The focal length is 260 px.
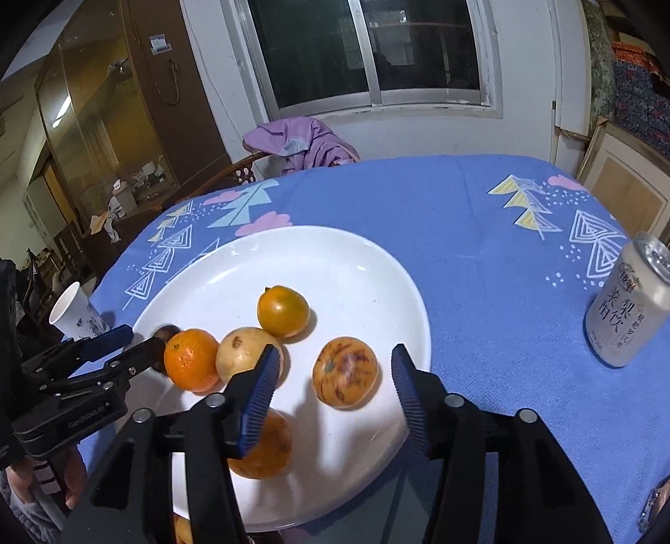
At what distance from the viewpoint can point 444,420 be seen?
0.225 feet

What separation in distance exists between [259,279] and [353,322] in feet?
0.351

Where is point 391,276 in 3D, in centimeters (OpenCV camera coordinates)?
(4.0, 0.3, 18.5)

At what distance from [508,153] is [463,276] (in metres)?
1.169

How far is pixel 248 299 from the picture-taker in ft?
0.765

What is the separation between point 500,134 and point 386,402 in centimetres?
127.2

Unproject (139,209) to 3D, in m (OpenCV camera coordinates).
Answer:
(-0.886, -0.296, 0.932)

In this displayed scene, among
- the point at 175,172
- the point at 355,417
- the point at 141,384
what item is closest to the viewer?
the point at 355,417

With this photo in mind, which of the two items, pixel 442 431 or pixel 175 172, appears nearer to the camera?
pixel 442 431

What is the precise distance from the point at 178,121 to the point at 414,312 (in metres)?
1.253

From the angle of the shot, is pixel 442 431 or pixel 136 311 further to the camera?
pixel 136 311

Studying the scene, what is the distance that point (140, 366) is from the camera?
13.3cm

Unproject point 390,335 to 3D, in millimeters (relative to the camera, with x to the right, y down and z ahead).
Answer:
(37, 42, 168)

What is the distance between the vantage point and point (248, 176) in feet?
3.357

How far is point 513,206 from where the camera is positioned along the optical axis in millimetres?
260

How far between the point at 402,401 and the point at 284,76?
1468mm

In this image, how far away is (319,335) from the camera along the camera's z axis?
0.189m

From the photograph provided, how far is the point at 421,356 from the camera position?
0.131 m

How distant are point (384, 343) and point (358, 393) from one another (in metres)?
0.049

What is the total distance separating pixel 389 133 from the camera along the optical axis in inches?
41.58

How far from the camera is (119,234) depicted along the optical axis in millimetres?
1001

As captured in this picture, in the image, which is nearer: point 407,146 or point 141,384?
point 141,384

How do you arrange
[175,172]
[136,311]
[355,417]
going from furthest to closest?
[175,172] → [136,311] → [355,417]
